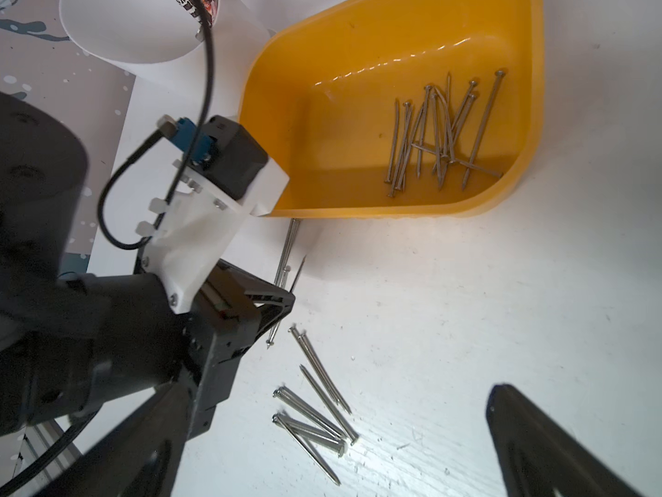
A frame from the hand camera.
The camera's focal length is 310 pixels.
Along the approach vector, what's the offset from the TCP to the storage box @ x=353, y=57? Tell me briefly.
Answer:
Estimated 10.5 inches.
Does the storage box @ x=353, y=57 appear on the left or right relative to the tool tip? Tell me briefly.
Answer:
Right, that's it.
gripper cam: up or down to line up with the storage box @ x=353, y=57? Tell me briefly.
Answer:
In the picture, up.
